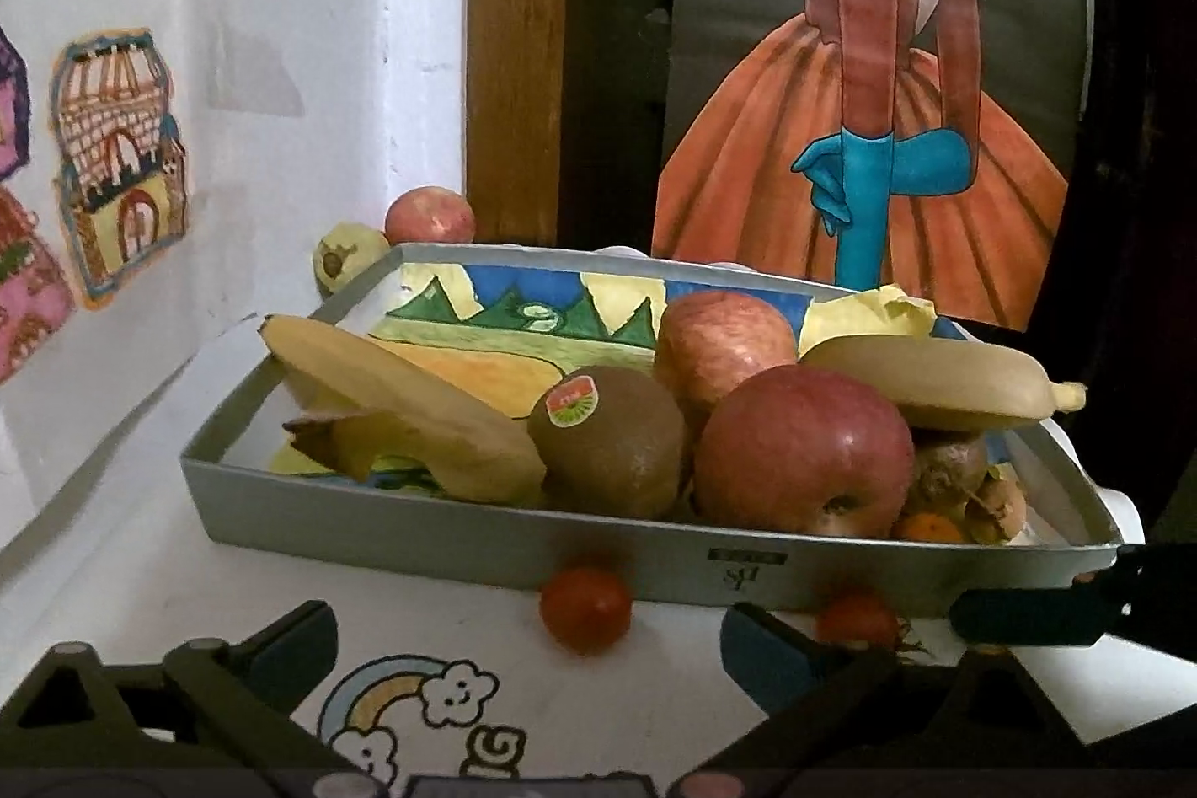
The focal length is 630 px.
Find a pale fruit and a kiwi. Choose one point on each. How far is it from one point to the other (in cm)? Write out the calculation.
Pale fruit: pixel (347, 256), depth ≈ 36.8 cm
Kiwi: pixel (612, 441), depth ≈ 19.3 cm
Gap across the image ≈ 18.5 cm
Depth gap = 36.8 − 19.3 = 17.5 cm
Straight-line distance = √(gap across the image² + depth gap²) = √(18.5² + 17.5²) = 25.5 cm
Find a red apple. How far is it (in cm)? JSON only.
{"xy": [431, 214], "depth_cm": 41.9}
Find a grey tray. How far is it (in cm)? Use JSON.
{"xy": [440, 538], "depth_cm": 18.5}
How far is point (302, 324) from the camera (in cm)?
24.1
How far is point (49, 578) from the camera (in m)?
0.170
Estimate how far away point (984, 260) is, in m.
0.646
